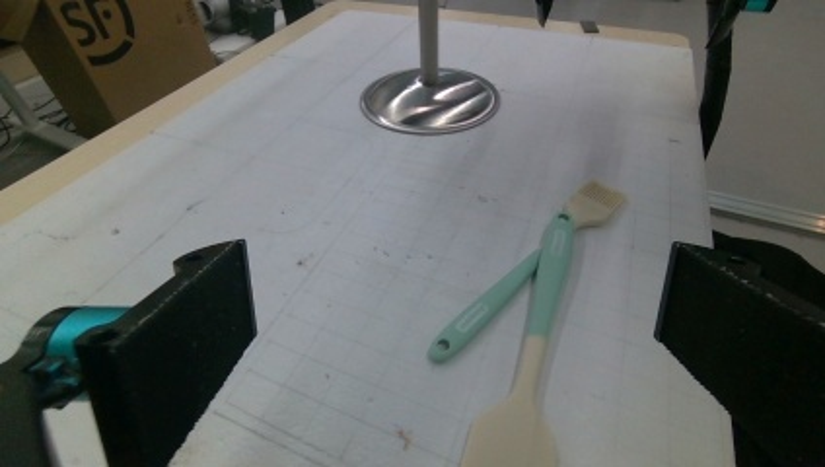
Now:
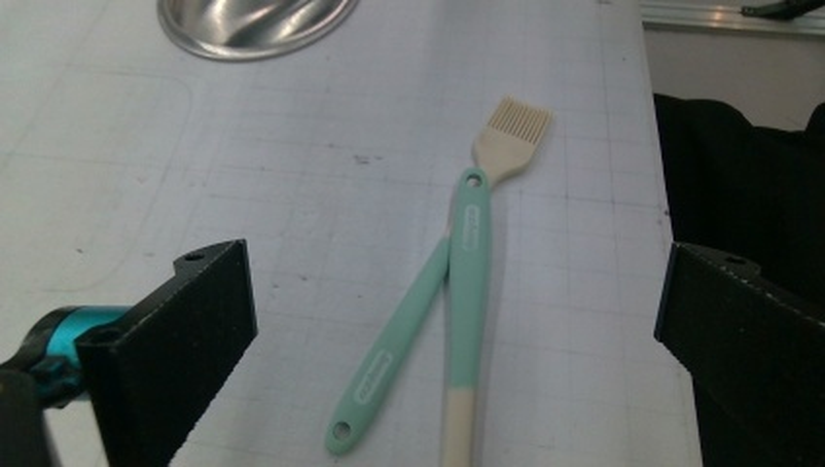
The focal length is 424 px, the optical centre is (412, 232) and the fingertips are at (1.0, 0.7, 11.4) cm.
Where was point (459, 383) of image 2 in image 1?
[536, 332]
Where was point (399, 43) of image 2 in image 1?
[520, 140]
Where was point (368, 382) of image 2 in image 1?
[468, 319]
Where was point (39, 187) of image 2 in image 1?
[266, 175]
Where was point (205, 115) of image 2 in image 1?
[378, 157]
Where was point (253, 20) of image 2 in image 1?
[420, 112]
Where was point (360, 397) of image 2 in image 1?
[461, 327]
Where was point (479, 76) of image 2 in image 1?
[574, 167]
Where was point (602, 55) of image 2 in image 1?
[670, 171]
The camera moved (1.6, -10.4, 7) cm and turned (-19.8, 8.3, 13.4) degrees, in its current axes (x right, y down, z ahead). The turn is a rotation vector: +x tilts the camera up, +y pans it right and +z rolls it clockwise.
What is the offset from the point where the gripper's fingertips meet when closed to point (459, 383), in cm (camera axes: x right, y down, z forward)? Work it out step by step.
In image 1: (536, 332)
Lens distortion: small
Corrected for the turn = (536, 332) rotated by (19.8, -8.3, -13.4) degrees = (473, 161)
Parallax in y = 161 - 383 = -222 px
Pixels from centre = 161 - 232 = -71 px
Depth = (focal length * move down - pixels from centre * move ahead) / parallax = (424 * (-10.4) - (-71) * 7) / (-222) = (-4409.6 - (-497)) / (-222) = -3912.6 / (-222) = 17.6 cm
Right of the camera = (x - centre x) * depth / focal length = (459 - 412) * 17.6 / 424 = 2.0 cm
Down from the camera = (y - centre y) * depth / focal length = (383 - 232) * 17.6 / 424 = 6.3 cm
Offset = (right, down, depth) - fingertips = (2.0, 6.3, 17.6) - (1.0, 0.7, 11.4) = (1.0, 5.6, 6.2) cm
If I closed now, would that point be between the fingertips? no
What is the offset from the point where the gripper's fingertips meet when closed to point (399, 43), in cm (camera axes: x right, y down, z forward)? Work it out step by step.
In image 1: (520, 140)
Lens distortion: small
Corrected for the turn = (520, 140) rotated by (19.8, -8.3, -13.4) degrees = (422, -47)
Parallax in y = -47 - 43 = -90 px
Pixels from centre = -47 - 232 = -279 px
Depth = (focal length * move down - pixels from centre * move ahead) / parallax = (424 * (-10.4) - (-279) * 7) / (-90) = (-4409.6 - (-1953)) / (-90) = -2456.6 / (-90) = 27.3 cm
Right of the camera = (x - centre x) * depth / focal length = (399 - 412) * 27.3 / 424 = -0.8 cm
Down from the camera = (y - centre y) * depth / focal length = (43 - 232) * 27.3 / 424 = -12.2 cm
Offset = (right, down, depth) - fingertips = (-0.8, -12.2, 27.3) - (1.0, 0.7, 11.4) = (-1.8, -12.9, 15.9) cm
If I closed now, would that point be between the fingertips? no
